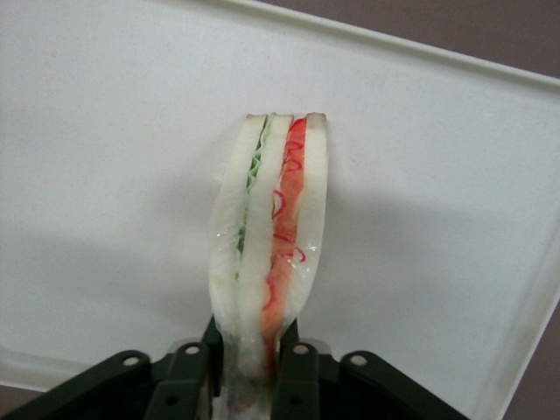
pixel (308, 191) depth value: 14.6 cm
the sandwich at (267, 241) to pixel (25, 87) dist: 17.2 cm
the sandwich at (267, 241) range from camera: 13.6 cm
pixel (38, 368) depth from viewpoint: 23.7 cm
